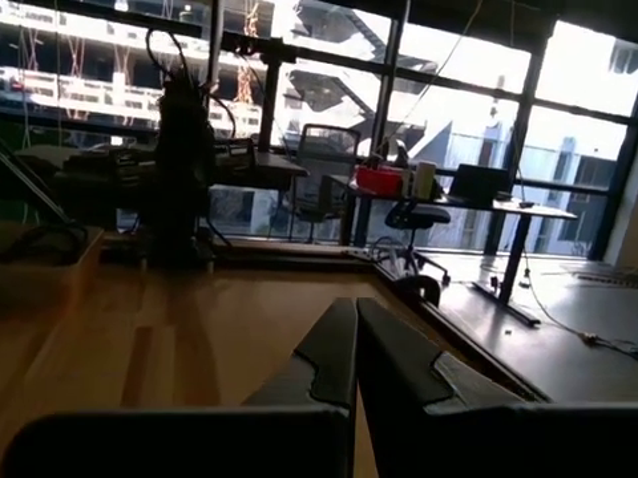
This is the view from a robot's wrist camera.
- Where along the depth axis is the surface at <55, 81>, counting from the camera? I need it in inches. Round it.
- 119 inches
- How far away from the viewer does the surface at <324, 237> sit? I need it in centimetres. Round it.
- 358 centimetres
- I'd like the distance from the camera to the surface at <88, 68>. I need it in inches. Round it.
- 121 inches
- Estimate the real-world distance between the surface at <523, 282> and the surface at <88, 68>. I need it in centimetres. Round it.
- 397 centimetres
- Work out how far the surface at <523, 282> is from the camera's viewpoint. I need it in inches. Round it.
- 154 inches
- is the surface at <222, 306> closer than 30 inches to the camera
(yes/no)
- yes
